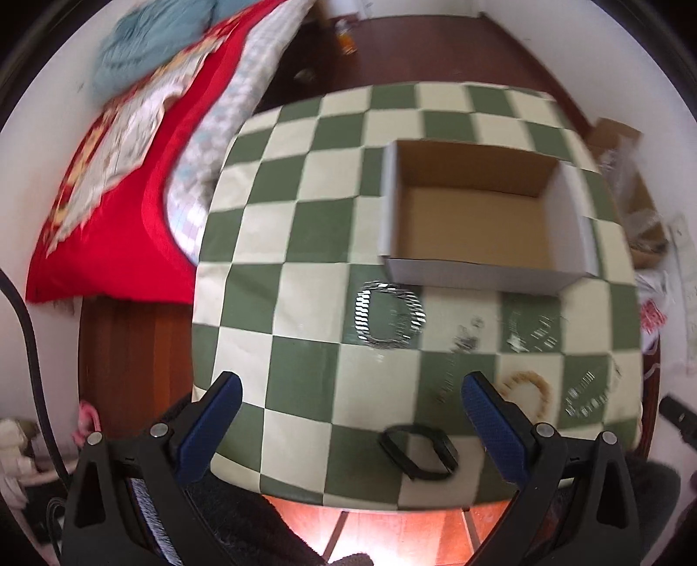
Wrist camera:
measured distance the surface at (303,220) to the surface at (356,110) - 7.6 inches
measured distance the surface at (542,463) to the surface at (163,261) - 20.4 inches
measured distance the surface at (180,203) to the surface at (473,83) - 19.7 inches
viewer distance to the surface at (397,312) - 9.5 inches
